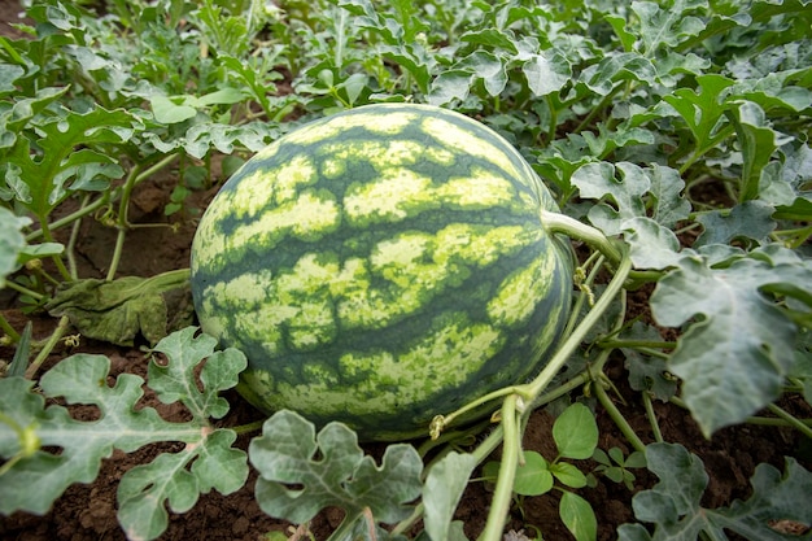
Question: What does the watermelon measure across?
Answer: 238 millimetres

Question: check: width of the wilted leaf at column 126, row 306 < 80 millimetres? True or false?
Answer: true

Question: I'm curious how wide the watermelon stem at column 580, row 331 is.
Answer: 9 millimetres

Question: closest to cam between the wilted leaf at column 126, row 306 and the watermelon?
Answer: the watermelon

